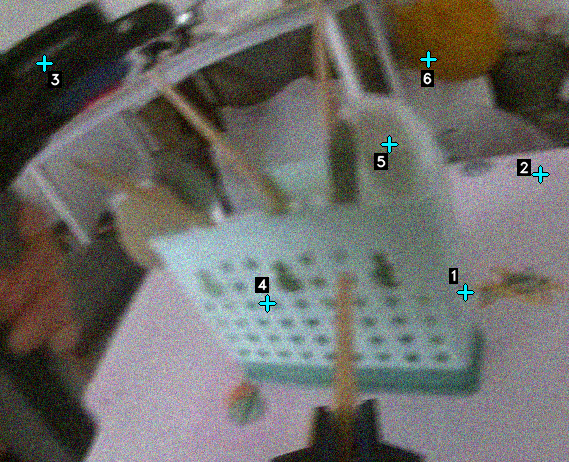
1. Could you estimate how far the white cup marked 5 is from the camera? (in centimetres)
The camera sees the white cup marked 5 at a depth of 22.9 centimetres.
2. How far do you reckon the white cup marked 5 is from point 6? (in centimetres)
The Euclidean distance from the white cup marked 5 to point 6 measures 153.3 centimetres.
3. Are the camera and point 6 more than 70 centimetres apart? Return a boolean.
true
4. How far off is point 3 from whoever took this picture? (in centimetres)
The z-distance from the camera to point 3 is 12.3 centimetres.
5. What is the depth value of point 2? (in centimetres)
In this image, the depth of point 2 is roughly 40.8 centimetres.
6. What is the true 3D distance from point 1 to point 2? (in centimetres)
Taking depth into account, point 1 and point 2 are 25.9 centimetres apart.
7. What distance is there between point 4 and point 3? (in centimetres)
A string stretched from point 4 to point 3 would measure 19.4 centimetres.
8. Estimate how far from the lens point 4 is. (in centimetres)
In this image, the depth of point 4 is roughly 27.0 centimetres.
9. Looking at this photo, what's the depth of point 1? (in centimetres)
The photo places point 1 at a depth of 23.8 centimetres.
